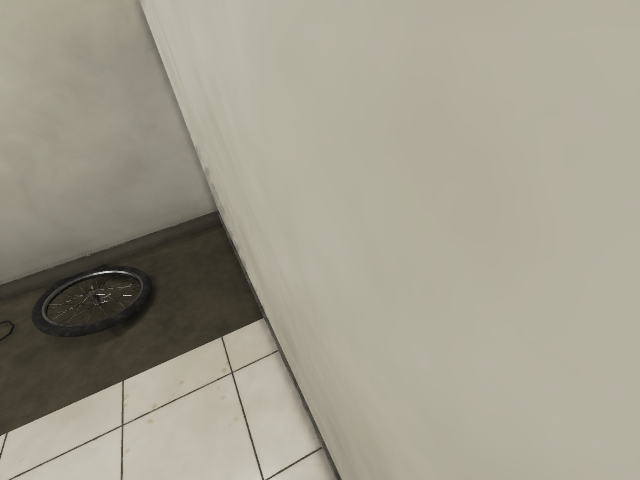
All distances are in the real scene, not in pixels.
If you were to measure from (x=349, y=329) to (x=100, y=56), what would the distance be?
1.826m

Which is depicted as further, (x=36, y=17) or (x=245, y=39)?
(x=36, y=17)

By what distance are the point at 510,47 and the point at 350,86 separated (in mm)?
67

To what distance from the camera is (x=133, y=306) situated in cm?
156.5

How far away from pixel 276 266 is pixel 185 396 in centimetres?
99.9

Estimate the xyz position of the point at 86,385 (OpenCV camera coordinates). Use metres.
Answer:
(-0.925, 0.576, 1.329)

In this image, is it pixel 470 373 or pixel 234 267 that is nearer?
pixel 470 373

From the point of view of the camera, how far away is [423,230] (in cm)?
11.5

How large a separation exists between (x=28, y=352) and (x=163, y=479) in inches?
38.77

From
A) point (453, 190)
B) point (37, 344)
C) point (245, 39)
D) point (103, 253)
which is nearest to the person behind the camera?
point (453, 190)

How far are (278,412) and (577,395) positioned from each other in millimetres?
1213

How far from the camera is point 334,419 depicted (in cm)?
54.7

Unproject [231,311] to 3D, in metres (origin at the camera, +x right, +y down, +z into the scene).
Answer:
(-0.406, 0.328, 1.538)

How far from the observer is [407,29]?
88mm

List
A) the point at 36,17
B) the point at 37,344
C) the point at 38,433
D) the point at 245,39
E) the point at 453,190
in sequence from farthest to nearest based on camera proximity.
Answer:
1. the point at 37,344
2. the point at 36,17
3. the point at 38,433
4. the point at 245,39
5. the point at 453,190

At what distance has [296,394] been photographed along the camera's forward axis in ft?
3.885

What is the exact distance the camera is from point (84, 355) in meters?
1.450

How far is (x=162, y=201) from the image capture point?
1936 millimetres

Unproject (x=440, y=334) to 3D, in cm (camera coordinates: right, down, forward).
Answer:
(4.7, 3.7, 13.0)

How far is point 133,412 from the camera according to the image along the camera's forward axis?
3.978 feet

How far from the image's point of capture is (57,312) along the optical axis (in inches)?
66.57

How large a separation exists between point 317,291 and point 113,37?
1760mm

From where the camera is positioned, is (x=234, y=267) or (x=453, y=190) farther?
(x=234, y=267)
